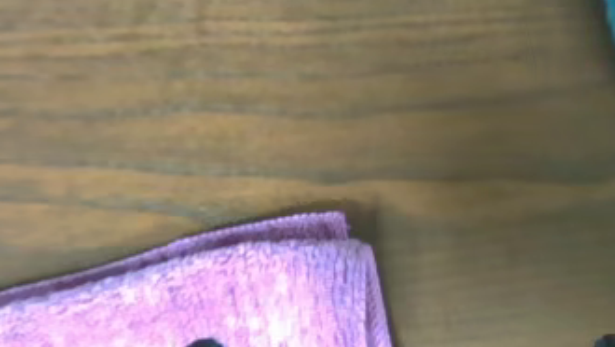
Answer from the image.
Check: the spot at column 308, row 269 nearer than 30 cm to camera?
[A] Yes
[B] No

[A]

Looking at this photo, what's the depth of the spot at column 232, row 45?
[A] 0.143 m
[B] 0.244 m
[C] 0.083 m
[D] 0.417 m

[B]

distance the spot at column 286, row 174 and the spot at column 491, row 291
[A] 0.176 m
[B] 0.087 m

[B]

